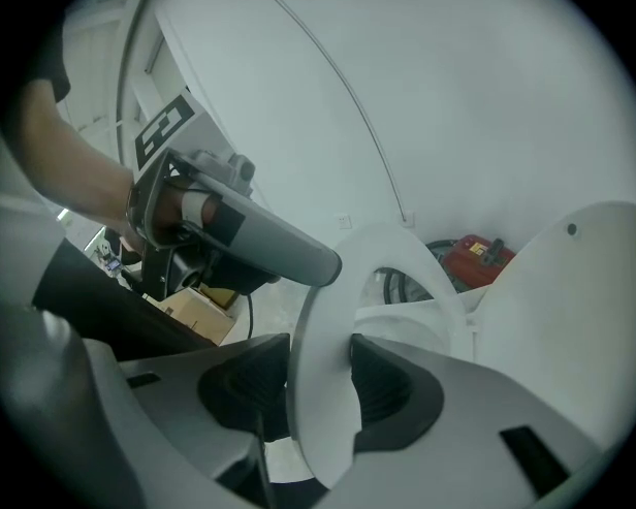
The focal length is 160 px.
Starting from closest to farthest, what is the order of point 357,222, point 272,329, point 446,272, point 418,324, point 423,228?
point 418,324, point 446,272, point 423,228, point 357,222, point 272,329

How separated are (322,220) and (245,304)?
0.983 m

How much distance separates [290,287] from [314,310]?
1.167 metres

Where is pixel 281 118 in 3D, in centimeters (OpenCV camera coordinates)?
(-17.2, -63.5, 58.6)

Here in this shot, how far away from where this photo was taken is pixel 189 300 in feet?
2.729

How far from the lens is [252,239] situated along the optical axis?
76 millimetres

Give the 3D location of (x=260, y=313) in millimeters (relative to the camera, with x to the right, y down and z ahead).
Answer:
(-444, 454, 1125)

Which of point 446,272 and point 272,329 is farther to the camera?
point 272,329

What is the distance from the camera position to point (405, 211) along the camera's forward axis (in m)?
0.674

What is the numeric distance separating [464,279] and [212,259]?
2.176ft

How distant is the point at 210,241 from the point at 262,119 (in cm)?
87.8

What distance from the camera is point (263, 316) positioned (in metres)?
1.092

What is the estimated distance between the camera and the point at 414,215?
66.6cm

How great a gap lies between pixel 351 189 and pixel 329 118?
1.093ft

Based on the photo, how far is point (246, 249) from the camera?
77mm

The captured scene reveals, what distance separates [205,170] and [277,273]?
0.279 ft

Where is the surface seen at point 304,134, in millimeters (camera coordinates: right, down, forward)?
(-65, -547, 613)

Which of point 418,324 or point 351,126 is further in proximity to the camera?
point 351,126

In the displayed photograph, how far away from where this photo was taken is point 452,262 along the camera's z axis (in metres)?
0.465

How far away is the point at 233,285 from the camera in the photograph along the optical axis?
0.136 meters

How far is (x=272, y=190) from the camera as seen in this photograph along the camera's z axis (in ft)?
3.015

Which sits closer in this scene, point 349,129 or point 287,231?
point 287,231

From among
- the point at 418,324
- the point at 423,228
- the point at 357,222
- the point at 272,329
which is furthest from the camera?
the point at 272,329
